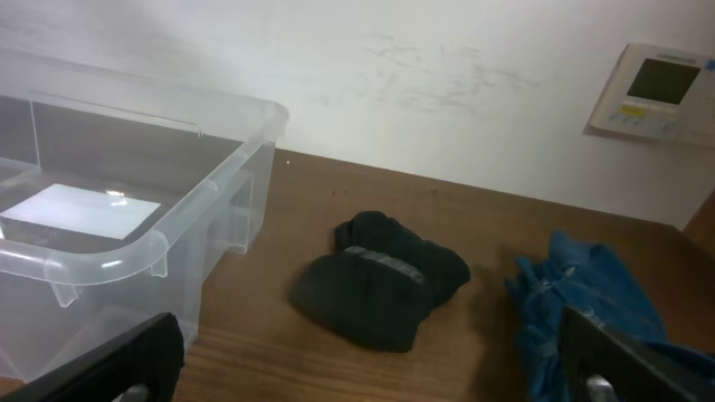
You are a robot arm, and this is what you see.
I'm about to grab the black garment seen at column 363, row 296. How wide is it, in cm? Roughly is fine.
Approx. 10 centimeters
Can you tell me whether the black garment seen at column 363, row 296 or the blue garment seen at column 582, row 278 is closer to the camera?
The black garment
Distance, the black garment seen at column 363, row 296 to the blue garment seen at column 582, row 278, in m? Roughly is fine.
Approx. 0.22 meters
